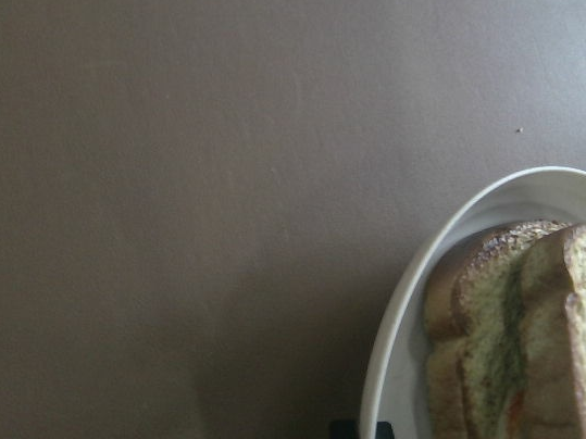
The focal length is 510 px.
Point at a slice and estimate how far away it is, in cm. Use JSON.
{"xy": [473, 298], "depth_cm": 16.2}
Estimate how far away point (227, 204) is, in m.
0.19
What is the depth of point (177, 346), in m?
0.17
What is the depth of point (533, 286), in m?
0.16
